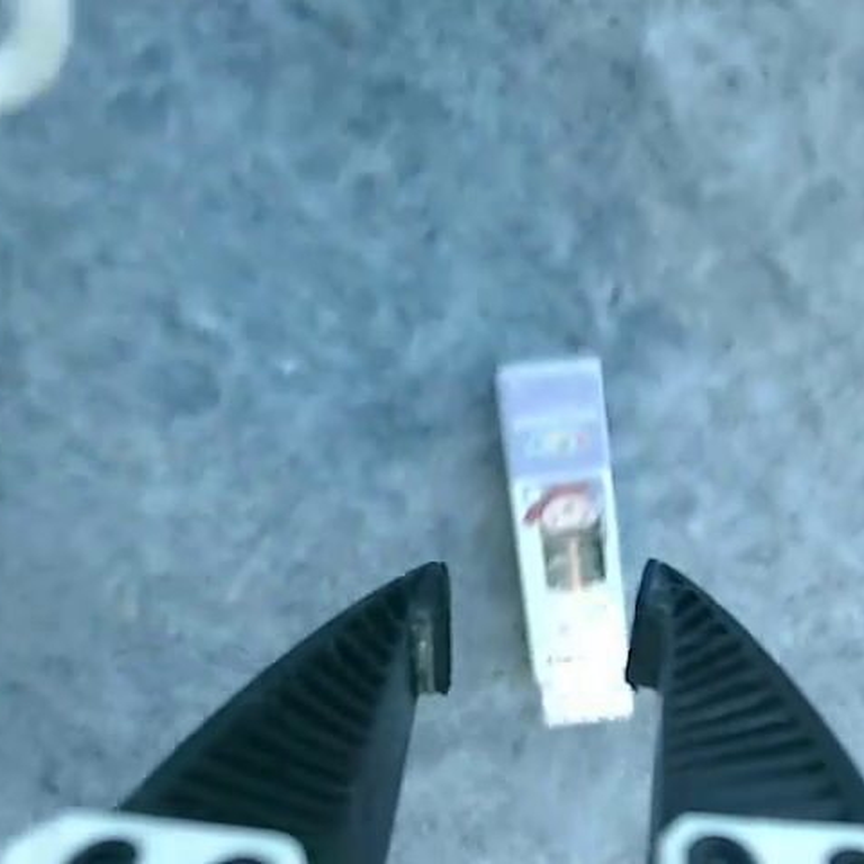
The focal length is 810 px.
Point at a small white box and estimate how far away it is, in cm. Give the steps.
Location: (553, 413)
Opposite edges: (517, 546), (617, 535)
Size in pixels = √((617 - 517)² + (546 - 535)²) = 101 px
Real size ≈ 2.0 cm
Depth = focal length × real size / size in pixels = 810 × 2.0 / 101 = 16.0 cm
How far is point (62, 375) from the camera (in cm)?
15.5
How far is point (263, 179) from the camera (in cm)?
14.9
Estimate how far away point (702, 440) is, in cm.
16.4
